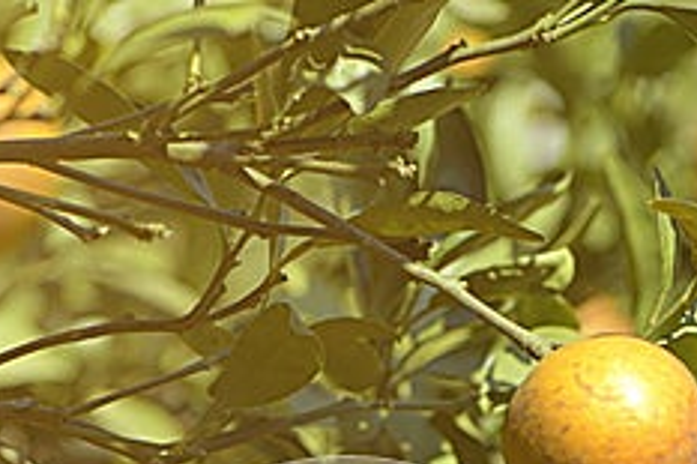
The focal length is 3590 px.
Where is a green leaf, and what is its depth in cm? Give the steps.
Position in the image: (438, 217)
Endpoints: (354, 217), (539, 237)
Apparent span = sqrt((539 - 354)^2 + (237 - 217)^2) = 186 px
Physical span: about 4.7 cm
Depth = focal length * physical span / apparent span = 3590 * 4.7 / 186 = 90.7 cm
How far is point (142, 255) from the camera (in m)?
1.242
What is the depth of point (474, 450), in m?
1.014
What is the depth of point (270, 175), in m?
0.922
